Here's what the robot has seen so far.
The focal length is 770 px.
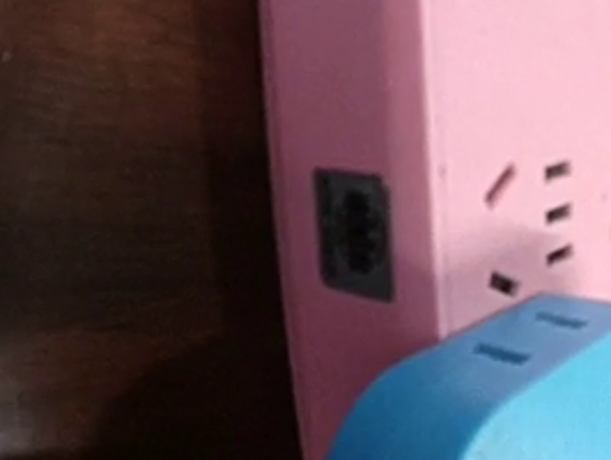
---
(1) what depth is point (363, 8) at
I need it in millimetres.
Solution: 86
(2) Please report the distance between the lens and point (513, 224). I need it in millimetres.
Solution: 98
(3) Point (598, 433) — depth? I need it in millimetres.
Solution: 85
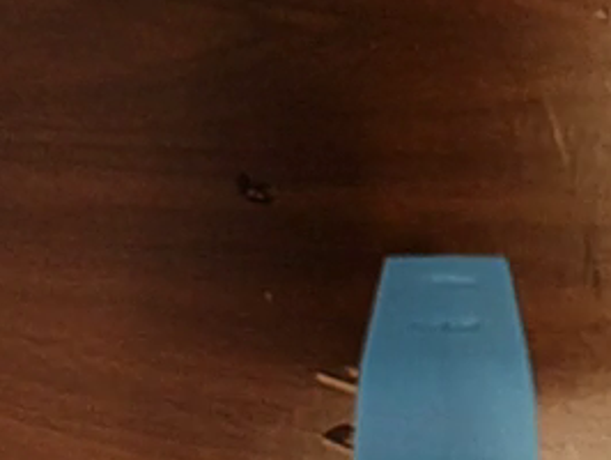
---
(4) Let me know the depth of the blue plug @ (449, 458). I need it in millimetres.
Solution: 66
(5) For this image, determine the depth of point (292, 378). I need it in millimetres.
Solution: 167
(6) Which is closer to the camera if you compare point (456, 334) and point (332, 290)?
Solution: point (456, 334)
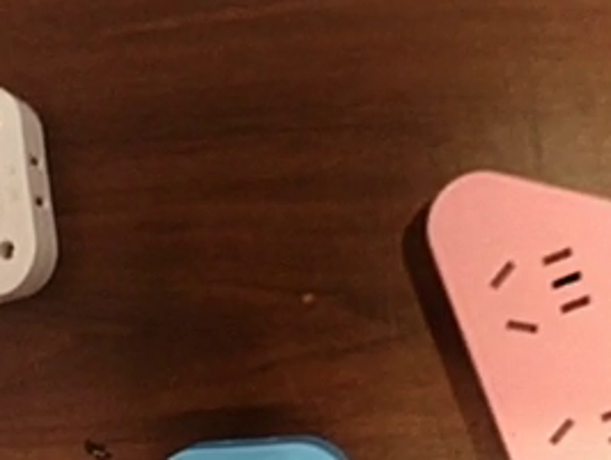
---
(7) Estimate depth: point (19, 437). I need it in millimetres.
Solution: 231
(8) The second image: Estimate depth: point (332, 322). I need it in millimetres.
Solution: 163
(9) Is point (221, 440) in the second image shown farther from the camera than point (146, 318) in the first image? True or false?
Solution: true
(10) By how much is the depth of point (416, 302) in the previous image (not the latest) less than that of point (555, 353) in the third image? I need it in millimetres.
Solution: 89
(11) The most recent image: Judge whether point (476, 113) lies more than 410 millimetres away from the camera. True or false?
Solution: false
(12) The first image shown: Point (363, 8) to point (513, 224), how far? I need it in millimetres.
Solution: 34
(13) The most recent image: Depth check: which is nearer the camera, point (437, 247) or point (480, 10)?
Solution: point (437, 247)
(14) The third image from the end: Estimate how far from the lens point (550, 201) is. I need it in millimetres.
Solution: 104
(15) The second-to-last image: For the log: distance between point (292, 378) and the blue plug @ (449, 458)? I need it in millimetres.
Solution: 102
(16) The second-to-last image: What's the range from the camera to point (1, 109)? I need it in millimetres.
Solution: 180
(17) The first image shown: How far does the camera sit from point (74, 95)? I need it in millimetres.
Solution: 83
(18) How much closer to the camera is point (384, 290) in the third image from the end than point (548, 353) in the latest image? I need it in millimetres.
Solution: 87
